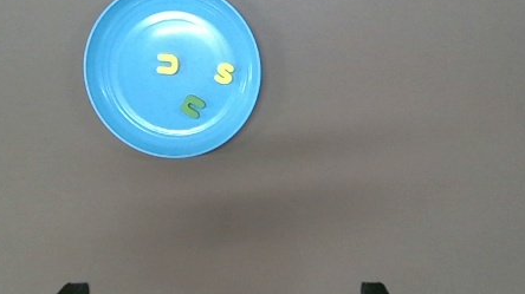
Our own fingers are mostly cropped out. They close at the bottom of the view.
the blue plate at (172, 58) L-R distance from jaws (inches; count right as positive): -3.4
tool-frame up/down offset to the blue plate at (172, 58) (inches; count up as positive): 3.9
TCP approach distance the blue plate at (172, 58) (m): 0.369
